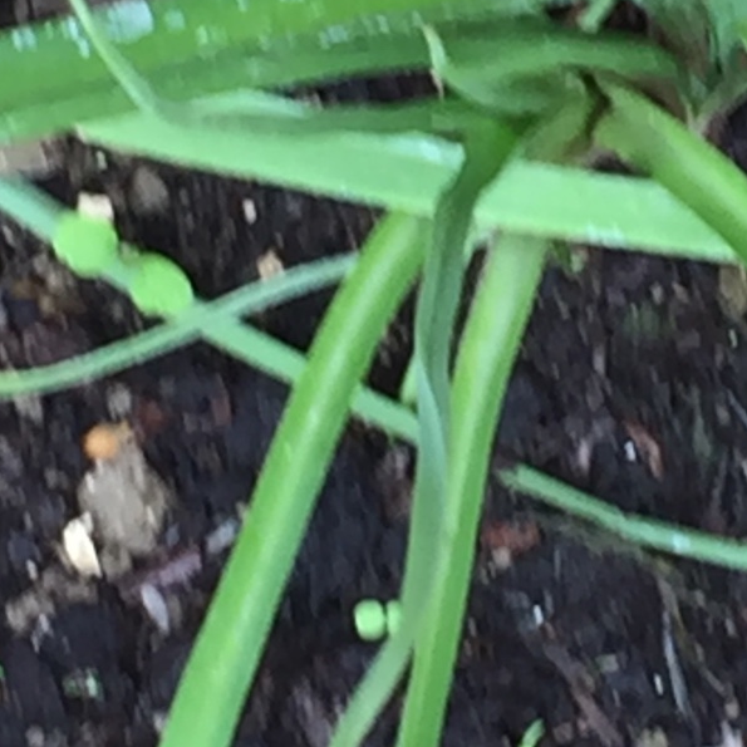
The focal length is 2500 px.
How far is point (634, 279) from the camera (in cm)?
43.0
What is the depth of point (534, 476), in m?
0.426
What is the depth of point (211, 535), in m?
0.432
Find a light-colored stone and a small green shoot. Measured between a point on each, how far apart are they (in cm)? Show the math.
Light-colored stone: pixel (124, 502), depth ~ 43.2 cm
Small green shoot: pixel (138, 268), depth ~ 42.5 cm
Offset across the image ~ 4.1 cm
Depth offset = 43.2 - 42.5 = 0.7 cm
Straight-line distance = sqrt(offset across the image**2 + depth offset**2) = sqrt(4.1**2 + 0.7**2) = 4.2 cm
